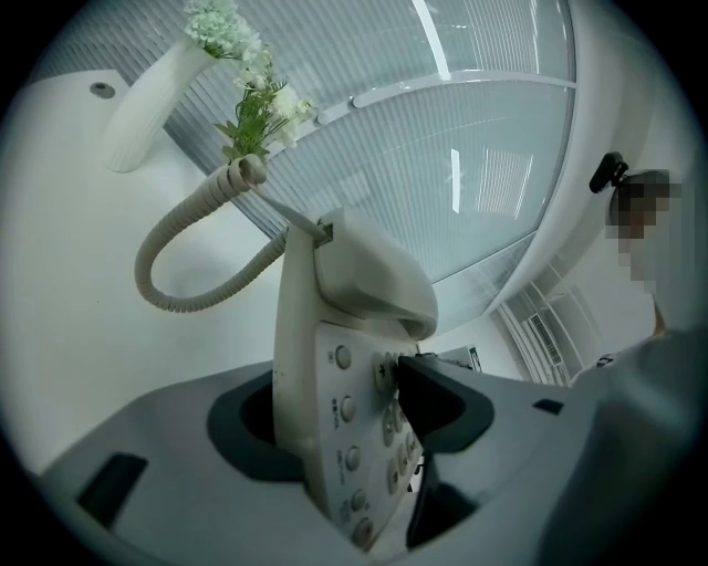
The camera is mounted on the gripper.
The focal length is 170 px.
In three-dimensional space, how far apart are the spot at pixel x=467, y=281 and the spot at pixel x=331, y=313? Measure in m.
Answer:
My estimate is 1.49 metres.
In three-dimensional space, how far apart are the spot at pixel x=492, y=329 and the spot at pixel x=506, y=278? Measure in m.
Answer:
My estimate is 1.71 metres.
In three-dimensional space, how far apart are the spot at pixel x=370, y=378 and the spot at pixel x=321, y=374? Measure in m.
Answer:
My estimate is 0.03 metres.
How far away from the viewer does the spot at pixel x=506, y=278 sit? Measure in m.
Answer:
The depth is 1.49 metres.
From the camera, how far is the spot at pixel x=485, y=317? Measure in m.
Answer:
The spot at pixel x=485, y=317 sits about 2.72 metres away.
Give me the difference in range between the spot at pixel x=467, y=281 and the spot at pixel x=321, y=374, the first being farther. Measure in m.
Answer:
Around 1.17 metres deeper.
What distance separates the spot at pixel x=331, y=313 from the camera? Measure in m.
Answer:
Looks like 0.06 metres.
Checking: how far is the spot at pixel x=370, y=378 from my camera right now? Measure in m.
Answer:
I'd say 0.07 metres.
